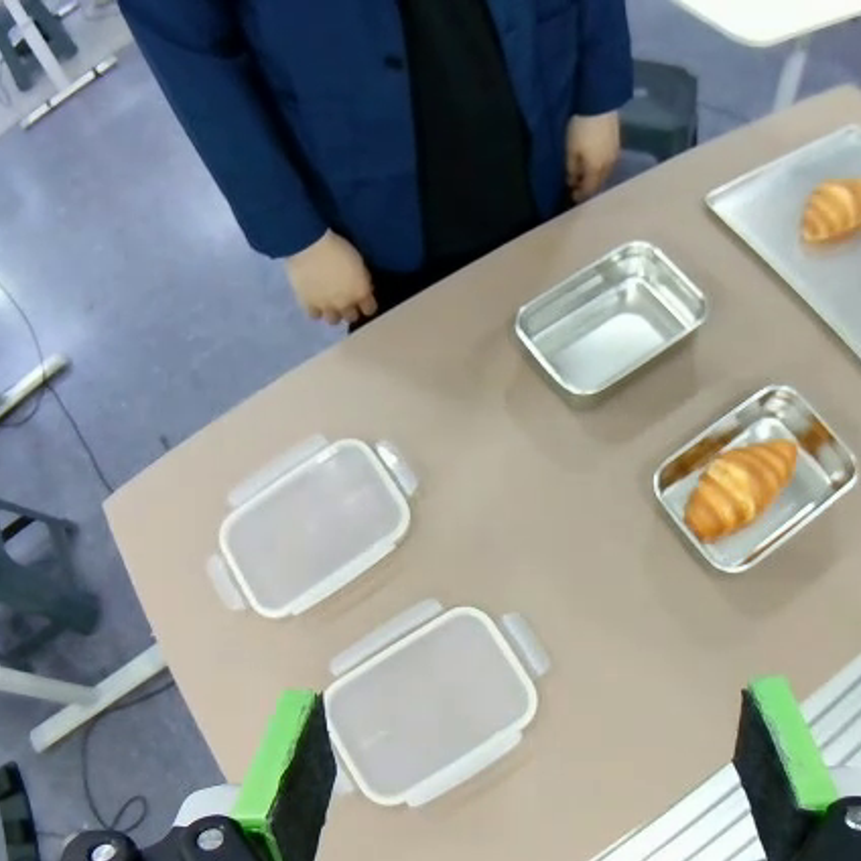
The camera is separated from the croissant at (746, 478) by 674 mm.
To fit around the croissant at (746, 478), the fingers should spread 69 mm.
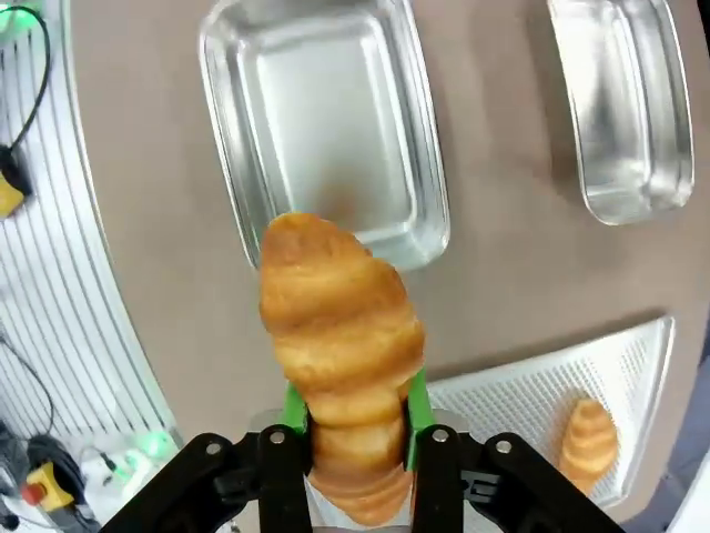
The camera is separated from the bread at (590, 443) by 332 mm.
